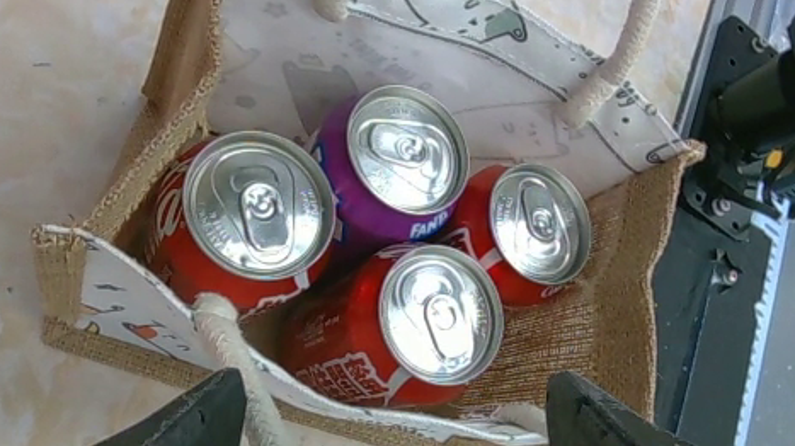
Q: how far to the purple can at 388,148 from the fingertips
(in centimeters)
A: approx. 13.2 centimeters
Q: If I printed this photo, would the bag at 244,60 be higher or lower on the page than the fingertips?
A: higher
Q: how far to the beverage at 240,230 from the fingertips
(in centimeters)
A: approx. 10.2 centimeters
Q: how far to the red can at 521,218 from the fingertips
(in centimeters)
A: approx. 14.7 centimeters
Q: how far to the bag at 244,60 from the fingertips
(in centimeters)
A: approx. 19.2 centimeters
